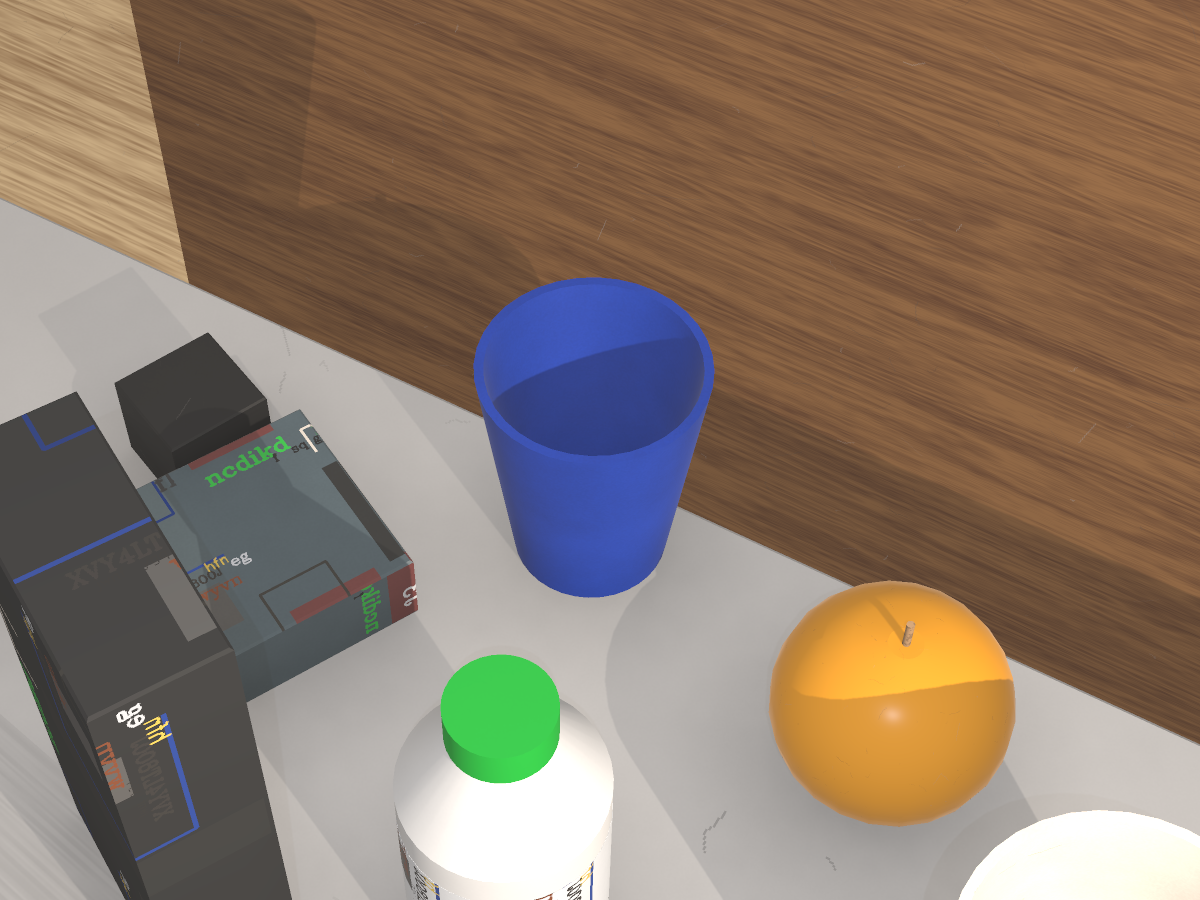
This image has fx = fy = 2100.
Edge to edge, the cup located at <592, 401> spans 2.7 inches.
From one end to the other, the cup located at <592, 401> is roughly 4.1 inches.
